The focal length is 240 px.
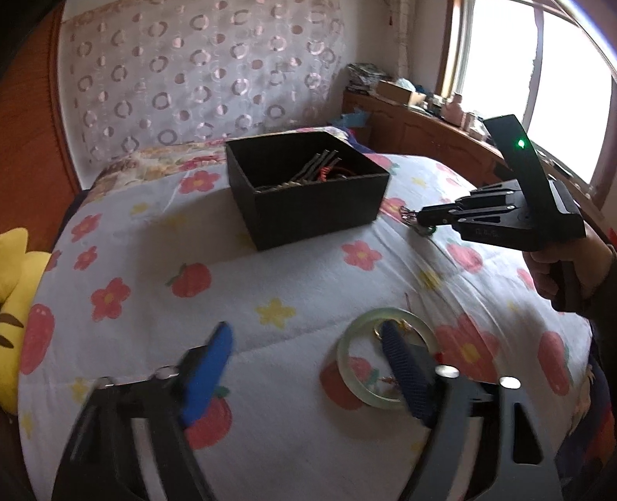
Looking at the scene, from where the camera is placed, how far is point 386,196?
28.8cm

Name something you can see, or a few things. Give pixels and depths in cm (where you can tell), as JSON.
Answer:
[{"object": "pale green jade bangle", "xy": [347, 347]}, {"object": "open black cardboard box", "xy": [308, 215], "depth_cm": 19.3}, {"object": "yellow plush toy", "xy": [12, 277]}]

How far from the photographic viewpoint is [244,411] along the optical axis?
0.351 feet

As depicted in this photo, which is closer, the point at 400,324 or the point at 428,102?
the point at 400,324

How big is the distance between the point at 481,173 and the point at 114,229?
1.516 meters

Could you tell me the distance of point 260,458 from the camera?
0.288 feet

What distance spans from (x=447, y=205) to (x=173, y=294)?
269mm

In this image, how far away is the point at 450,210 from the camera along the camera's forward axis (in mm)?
213

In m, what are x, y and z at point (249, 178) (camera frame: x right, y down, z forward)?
(-0.068, -0.084, 0.266)

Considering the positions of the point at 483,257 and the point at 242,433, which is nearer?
the point at 242,433

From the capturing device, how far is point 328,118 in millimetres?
2017

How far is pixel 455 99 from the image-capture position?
46.45 inches

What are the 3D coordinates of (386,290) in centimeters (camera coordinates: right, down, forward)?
(6.1, 3.1, 17.8)

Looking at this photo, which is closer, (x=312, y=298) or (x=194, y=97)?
(x=312, y=298)

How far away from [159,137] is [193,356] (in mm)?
2077

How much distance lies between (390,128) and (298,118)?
2.669 feet

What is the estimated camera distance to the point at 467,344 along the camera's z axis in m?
0.144

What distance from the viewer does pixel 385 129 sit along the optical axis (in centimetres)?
163.5
